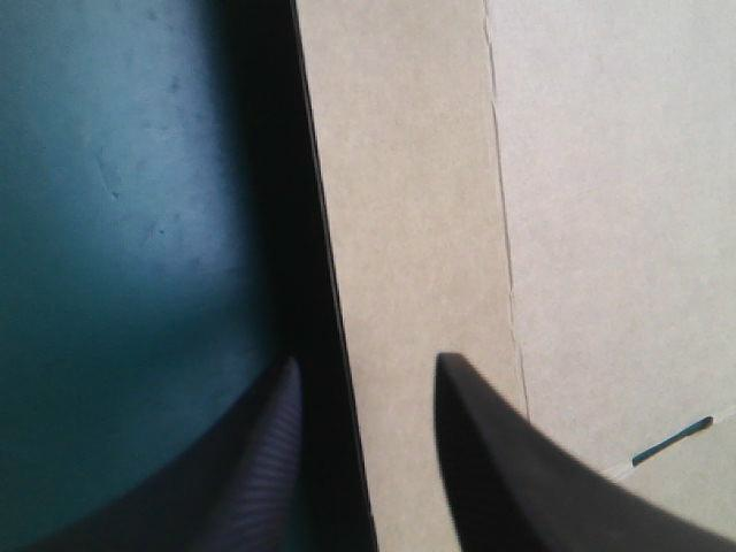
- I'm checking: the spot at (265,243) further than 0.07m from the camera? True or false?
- true
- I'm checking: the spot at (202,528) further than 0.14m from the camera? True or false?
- false
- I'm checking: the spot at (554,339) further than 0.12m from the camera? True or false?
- true
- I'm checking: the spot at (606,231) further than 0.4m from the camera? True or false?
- false
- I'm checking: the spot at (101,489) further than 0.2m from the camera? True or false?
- false
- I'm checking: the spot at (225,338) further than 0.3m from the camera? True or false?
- false
